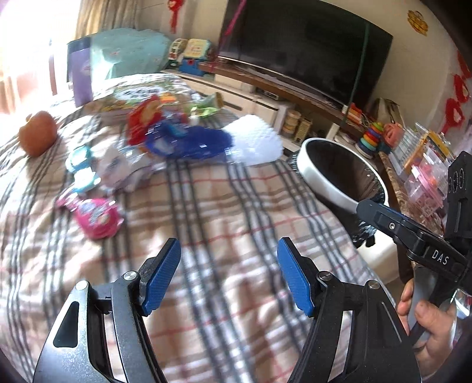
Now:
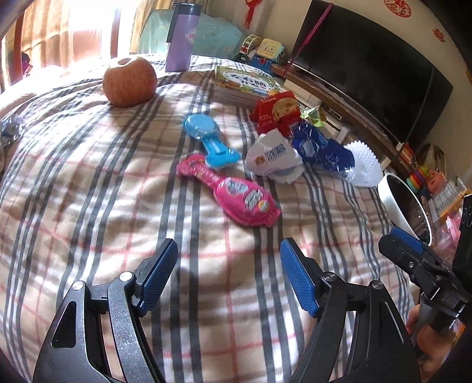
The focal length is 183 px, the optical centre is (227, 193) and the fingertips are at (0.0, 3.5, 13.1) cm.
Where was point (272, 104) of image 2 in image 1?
[140, 113]
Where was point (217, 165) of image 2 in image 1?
[81, 191]
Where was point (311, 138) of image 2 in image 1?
[163, 135]
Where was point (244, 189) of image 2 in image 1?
[92, 208]
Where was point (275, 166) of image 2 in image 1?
[119, 178]
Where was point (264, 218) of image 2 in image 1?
[107, 230]
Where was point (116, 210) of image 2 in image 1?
[26, 243]
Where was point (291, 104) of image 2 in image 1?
[156, 107]
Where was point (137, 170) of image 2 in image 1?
[36, 211]
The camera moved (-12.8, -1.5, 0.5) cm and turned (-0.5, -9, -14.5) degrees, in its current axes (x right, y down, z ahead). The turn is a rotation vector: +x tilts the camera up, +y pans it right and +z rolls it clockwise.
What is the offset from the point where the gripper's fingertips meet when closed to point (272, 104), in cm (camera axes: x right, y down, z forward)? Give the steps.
Match in image 1: (140, 113)
Lens distortion: too large to triangulate
Estimated depth ≈ 24.6 cm
Right of the camera ≈ 6.8 cm
Down from the camera ≈ -13.5 cm
From the fingertips = (right, down, depth) − fingertips = (6.8, -13.5, 24.6) − (0.0, 3.5, 13.1) = (6.8, -17.0, 11.5) cm
Would closing now pinch that exact spot? no
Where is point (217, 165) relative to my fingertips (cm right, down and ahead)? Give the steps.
Match in image 1: (81, 191)
Lens distortion: too large to triangulate
Estimated depth ≈ 17.8 cm
Right of the camera = (x − centre x) × depth ÷ focal length = (217 − 227) × 17.8 ÷ 183 = -1.0 cm
Down from the camera = (y − centre y) × depth ÷ focal length = (165 − 193) × 17.8 ÷ 183 = -2.7 cm
From the fingertips = (right, down, depth) − fingertips = (-1.0, -2.7, 17.8) − (0.0, 3.5, 13.1) = (-1.0, -6.2, 4.7) cm
Would closing now pinch that exact spot? no
